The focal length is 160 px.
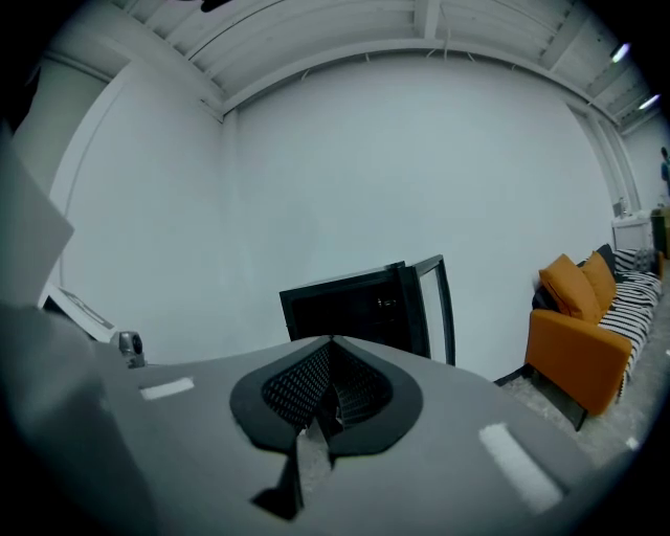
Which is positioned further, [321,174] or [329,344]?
[321,174]

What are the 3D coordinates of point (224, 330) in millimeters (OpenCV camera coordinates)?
(-688, 413, 831)

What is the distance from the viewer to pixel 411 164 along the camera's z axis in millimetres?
739

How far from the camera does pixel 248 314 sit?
0.963 meters

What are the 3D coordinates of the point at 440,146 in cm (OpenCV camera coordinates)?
(61.8, -69.3, 69.3)

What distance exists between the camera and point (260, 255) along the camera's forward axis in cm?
94.2

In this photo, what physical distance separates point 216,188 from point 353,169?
1002 millimetres

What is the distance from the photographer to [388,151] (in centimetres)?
76.4

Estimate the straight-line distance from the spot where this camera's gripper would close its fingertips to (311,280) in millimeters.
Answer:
780

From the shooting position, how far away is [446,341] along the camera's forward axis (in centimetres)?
58.7

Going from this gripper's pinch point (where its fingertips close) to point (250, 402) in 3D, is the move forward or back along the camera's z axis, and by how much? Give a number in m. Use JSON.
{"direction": "back", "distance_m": 0.064}

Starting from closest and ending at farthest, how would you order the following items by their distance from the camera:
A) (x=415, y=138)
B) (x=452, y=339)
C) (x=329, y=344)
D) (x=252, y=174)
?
(x=329, y=344), (x=452, y=339), (x=415, y=138), (x=252, y=174)

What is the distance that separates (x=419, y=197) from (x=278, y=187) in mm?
827

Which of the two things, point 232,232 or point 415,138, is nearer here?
point 415,138

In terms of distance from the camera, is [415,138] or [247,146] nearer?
[415,138]

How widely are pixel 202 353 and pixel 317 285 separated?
2.683 ft

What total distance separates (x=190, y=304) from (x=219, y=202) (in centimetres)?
74.4

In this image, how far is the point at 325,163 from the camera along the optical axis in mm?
846

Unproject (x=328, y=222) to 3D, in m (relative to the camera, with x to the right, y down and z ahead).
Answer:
(-0.035, -0.230, 0.849)

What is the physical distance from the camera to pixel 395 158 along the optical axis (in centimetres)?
75.8

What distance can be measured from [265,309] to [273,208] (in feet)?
2.087

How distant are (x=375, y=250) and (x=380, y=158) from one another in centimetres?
52.9

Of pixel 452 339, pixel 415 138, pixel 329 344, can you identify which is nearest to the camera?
pixel 329 344

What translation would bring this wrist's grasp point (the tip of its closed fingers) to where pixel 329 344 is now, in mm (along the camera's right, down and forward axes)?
(3, 2, -5)

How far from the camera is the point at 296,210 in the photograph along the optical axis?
0.889 metres

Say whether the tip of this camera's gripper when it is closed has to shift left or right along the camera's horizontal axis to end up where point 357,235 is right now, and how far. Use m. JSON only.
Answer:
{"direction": "right", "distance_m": 0.128}

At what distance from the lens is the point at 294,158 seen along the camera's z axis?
34.99 inches
